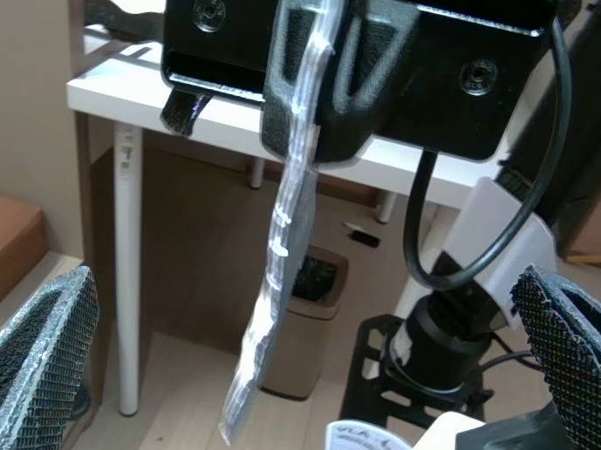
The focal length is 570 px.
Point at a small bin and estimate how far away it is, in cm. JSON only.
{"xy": [296, 362], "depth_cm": 128.5}
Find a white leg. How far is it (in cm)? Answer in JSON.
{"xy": [129, 135], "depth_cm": 80.0}
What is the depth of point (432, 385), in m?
0.536
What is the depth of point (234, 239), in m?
1.782
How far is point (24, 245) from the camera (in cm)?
85.8
